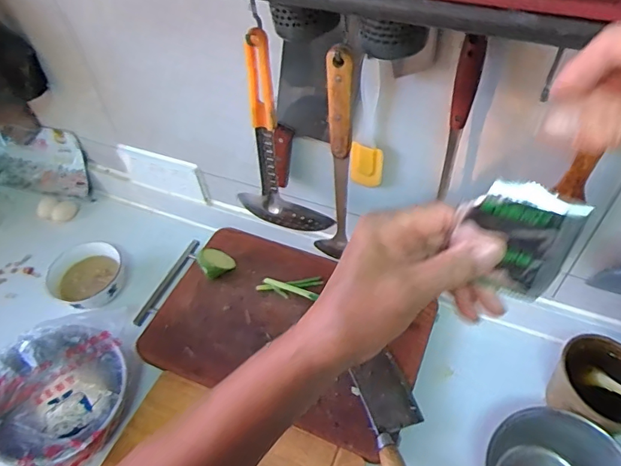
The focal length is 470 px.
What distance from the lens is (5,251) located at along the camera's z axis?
97.3cm

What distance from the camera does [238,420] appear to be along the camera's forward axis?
1.043 feet

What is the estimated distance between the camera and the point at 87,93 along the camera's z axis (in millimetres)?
865

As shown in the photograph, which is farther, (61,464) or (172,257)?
(172,257)

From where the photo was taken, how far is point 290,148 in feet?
2.385

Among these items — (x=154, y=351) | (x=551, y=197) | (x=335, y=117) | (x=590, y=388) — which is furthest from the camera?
(x=154, y=351)

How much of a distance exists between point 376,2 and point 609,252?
1.558 ft

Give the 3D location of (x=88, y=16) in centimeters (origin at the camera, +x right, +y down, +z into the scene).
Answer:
(-34.4, -33.6, 73.4)

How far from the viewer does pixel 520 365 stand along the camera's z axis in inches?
30.02

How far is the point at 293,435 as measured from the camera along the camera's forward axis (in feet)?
2.229

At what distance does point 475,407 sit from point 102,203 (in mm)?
833

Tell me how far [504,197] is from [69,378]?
2.140ft

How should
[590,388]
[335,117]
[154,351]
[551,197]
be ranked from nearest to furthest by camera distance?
[551,197], [335,117], [590,388], [154,351]

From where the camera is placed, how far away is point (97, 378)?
0.688m

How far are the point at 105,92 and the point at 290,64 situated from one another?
374 millimetres

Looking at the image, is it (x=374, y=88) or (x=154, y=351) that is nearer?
(x=374, y=88)

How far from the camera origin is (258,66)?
48.8 cm

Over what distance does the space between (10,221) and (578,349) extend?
1068 millimetres

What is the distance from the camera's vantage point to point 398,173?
0.659m

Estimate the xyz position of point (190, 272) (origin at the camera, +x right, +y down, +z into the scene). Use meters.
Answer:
(-0.220, 0.073, 0.871)

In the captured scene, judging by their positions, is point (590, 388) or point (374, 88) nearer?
point (374, 88)

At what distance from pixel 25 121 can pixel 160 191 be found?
0.303 metres

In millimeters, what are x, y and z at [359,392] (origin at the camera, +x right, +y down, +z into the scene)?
(73, 240, 713)
